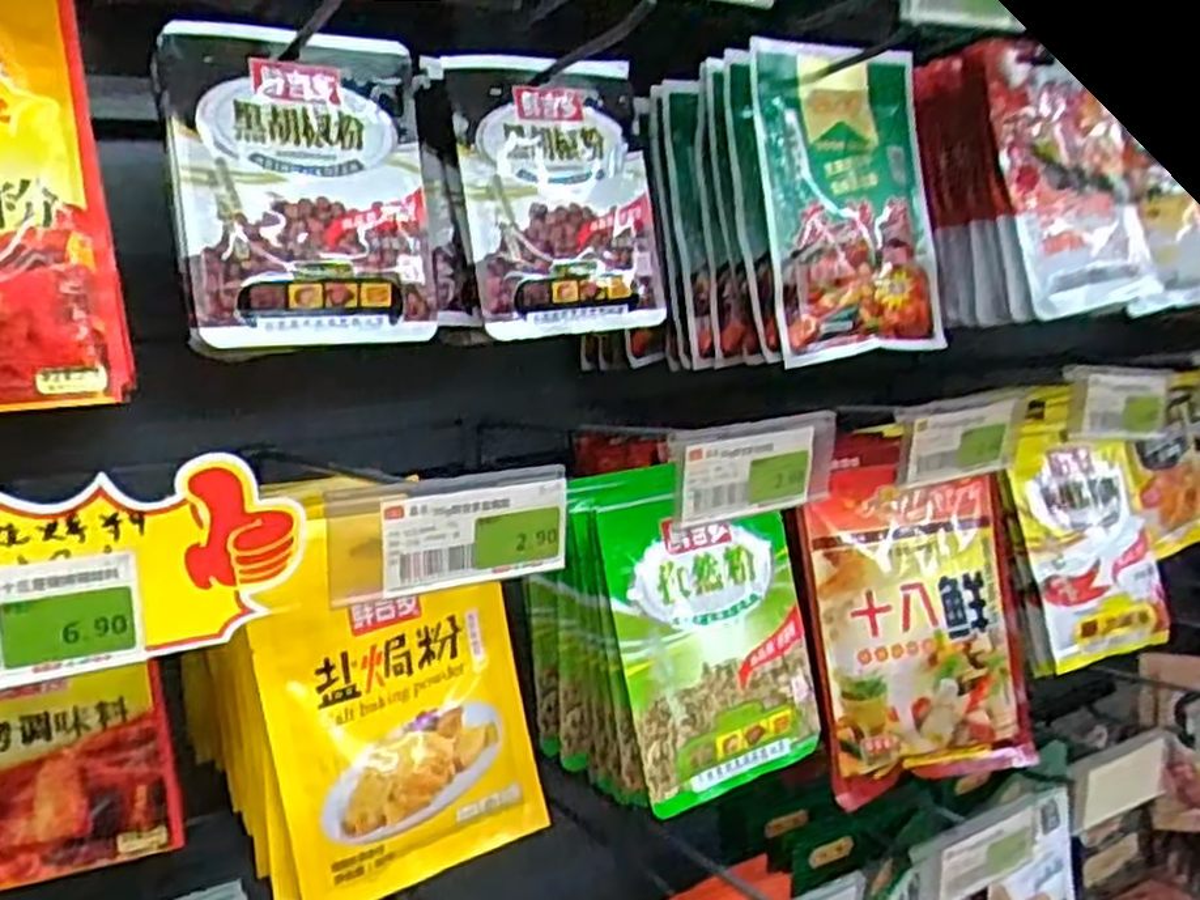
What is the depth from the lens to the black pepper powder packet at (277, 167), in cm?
48.3
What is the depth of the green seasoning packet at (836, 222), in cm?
60.2
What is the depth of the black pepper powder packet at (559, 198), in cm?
55.8
